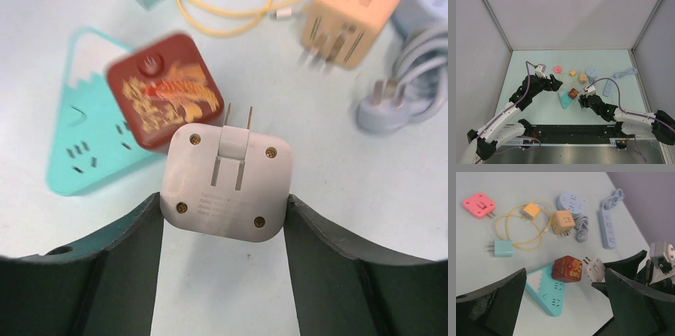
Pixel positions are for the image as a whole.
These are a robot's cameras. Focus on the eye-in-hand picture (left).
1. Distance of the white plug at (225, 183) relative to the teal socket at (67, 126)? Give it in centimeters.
Somewhere around 15.2 cm.
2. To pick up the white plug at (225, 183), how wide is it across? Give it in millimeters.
63 mm or so.
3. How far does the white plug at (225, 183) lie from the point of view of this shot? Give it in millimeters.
Estimated at 137 mm.
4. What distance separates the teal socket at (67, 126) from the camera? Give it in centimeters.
Its depth is about 21.3 cm.
